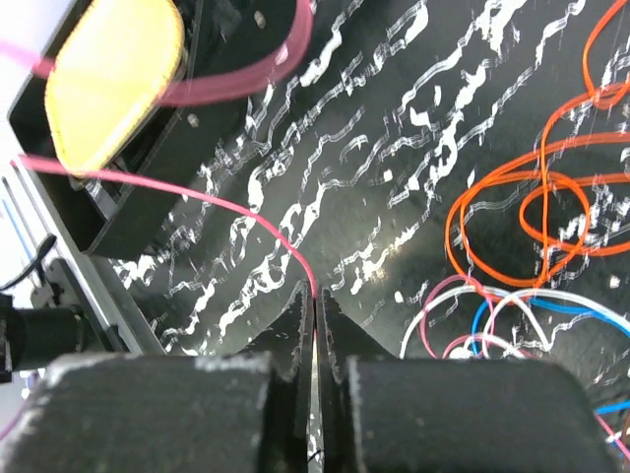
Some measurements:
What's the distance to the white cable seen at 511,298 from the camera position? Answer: Approximately 9.4 in
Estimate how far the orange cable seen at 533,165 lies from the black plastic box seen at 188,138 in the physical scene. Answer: Approximately 10.3 in
